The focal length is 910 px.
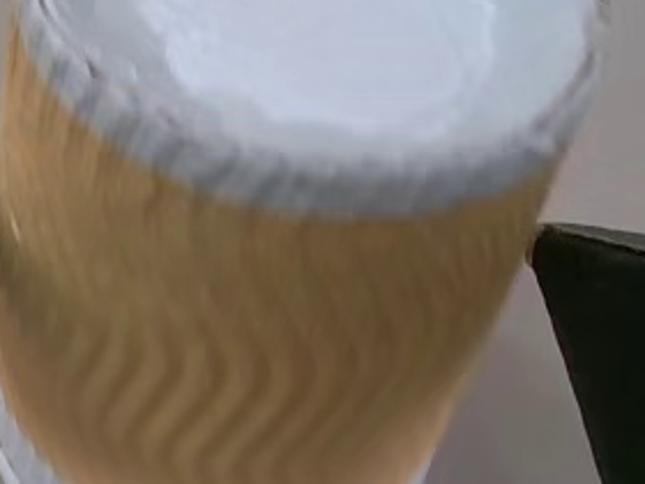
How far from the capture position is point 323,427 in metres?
0.093

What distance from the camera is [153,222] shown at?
0.075 metres

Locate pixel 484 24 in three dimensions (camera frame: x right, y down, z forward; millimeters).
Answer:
(15, -21, 88)

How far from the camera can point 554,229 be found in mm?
102

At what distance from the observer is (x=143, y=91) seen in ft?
0.236

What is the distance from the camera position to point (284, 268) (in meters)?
0.081

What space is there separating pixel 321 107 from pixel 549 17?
2.9 centimetres

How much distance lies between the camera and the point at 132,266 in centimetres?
7.7

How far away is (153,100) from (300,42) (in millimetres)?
16

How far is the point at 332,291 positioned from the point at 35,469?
44mm

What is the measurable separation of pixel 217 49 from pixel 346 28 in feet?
0.042

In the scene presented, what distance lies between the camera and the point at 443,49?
84 mm

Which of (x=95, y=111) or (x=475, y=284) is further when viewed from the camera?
(x=475, y=284)

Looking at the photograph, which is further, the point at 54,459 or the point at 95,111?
the point at 54,459

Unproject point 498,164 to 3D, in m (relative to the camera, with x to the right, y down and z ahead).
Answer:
(0.015, -0.007, 0.079)

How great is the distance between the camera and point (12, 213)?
8.4 cm

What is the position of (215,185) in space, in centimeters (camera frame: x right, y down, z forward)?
(-0.9, -0.4, 7.1)

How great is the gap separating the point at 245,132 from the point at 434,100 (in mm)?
18

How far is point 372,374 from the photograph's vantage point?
0.091m

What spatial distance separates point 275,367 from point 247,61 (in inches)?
1.13
